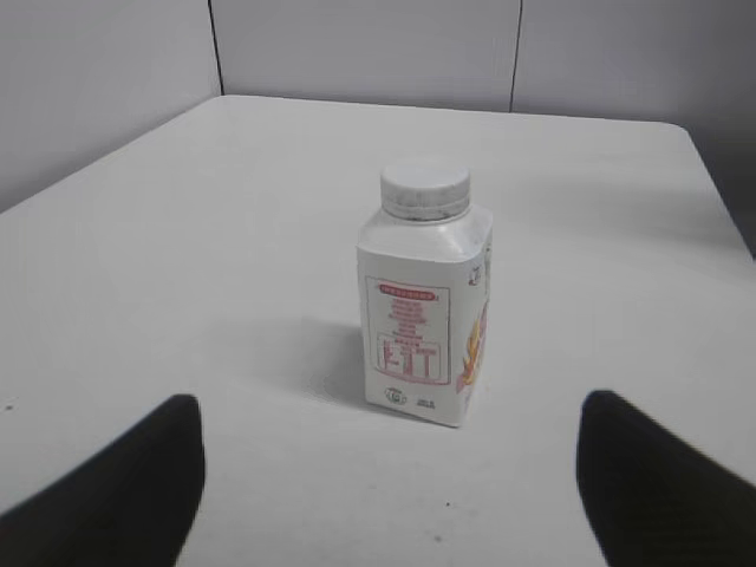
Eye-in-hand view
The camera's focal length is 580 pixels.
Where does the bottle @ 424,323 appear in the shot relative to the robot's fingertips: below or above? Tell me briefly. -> The bottle @ 424,323 appears above the robot's fingertips in the shot.
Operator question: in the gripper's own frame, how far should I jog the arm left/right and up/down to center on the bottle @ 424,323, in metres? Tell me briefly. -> It's 0.019 m to the right and 0.056 m down.
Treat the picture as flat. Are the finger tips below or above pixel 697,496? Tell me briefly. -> In the picture, the finger tips are above pixel 697,496.
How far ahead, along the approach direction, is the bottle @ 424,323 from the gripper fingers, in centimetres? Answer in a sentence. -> Counting only the direction the gripper points, the bottle @ 424,323 is ahead of the jaw tips by 16.2 cm.
